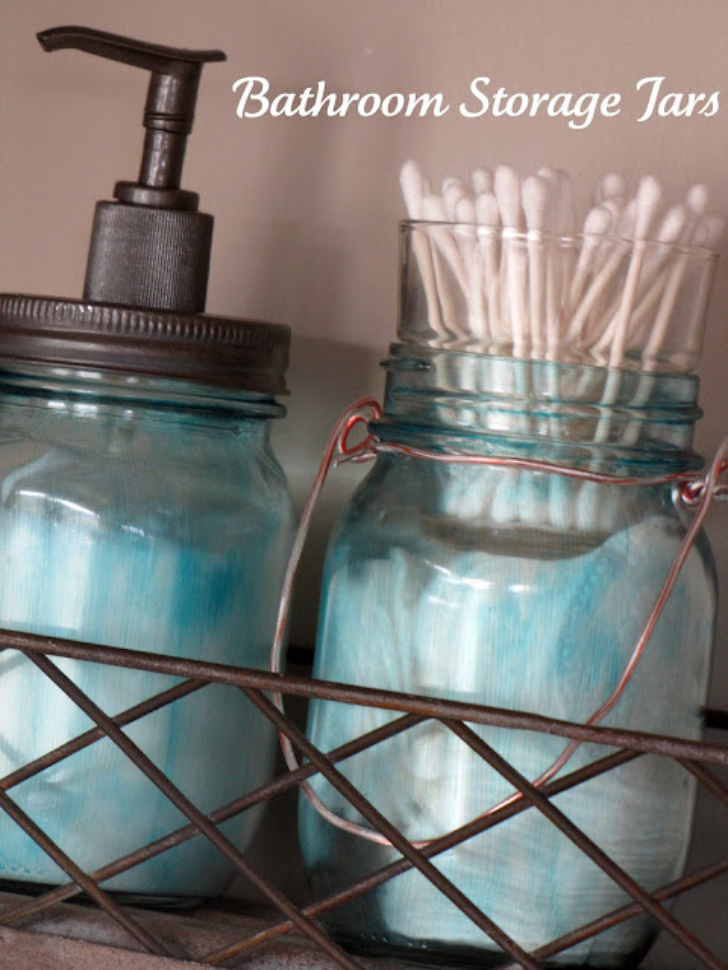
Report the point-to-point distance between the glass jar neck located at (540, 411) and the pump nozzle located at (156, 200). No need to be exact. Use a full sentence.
Measured in 3D, the distance from the glass jar neck located at (540, 411) to the pump nozzle located at (156, 200) is 10 centimetres.
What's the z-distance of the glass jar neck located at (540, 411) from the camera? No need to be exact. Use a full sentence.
In camera coordinates, the glass jar neck located at (540, 411) has a depth of 43 centimetres.
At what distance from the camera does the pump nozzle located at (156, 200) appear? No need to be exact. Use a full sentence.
Relative to the camera, the pump nozzle located at (156, 200) sits at a depth of 46 centimetres.
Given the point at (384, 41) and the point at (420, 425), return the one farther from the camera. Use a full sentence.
Comparing how far the point at (384, 41) and the point at (420, 425) are from the camera, the farther is the point at (384, 41).
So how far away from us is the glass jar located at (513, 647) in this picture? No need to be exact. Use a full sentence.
The depth at the glass jar located at (513, 647) is 43 centimetres.
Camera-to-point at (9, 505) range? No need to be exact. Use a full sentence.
The point at (9, 505) appears at a camera distance of 45 centimetres.
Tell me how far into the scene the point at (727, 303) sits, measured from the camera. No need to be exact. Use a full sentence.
Along the camera's viewing axis, the point at (727, 303) is 49 centimetres out.
